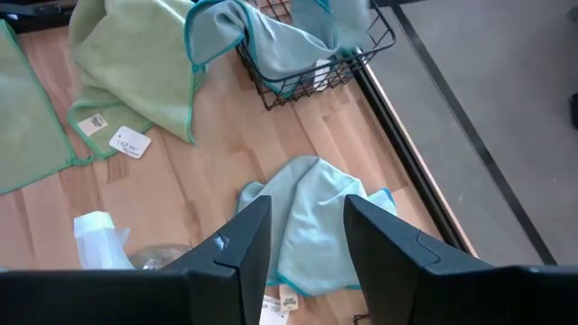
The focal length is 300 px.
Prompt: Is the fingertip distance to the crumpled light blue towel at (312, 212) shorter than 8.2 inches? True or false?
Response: False.

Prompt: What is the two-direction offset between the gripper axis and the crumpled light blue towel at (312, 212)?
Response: Right 0.9 inches, down 6.4 inches.

